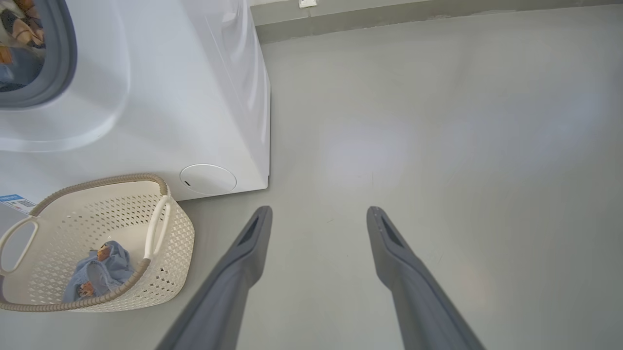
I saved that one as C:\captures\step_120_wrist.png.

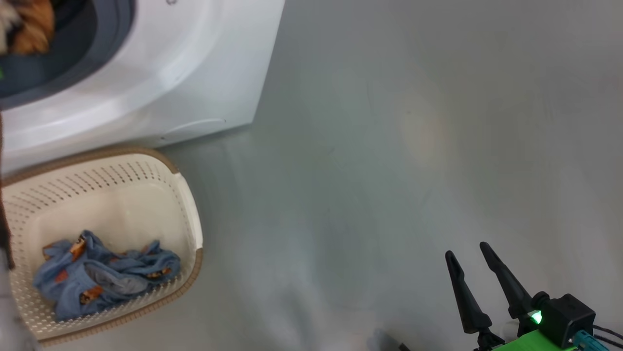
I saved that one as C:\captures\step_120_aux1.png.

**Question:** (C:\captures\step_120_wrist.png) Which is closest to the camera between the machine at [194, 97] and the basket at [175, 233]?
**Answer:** Should be the machine.

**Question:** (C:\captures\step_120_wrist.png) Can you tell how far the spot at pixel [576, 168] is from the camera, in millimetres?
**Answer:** Around 467 mm.

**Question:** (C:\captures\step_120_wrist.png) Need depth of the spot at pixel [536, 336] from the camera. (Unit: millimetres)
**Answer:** Maybe 325 mm.

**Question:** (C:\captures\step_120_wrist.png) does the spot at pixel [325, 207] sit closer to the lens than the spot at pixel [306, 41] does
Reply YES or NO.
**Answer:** YES

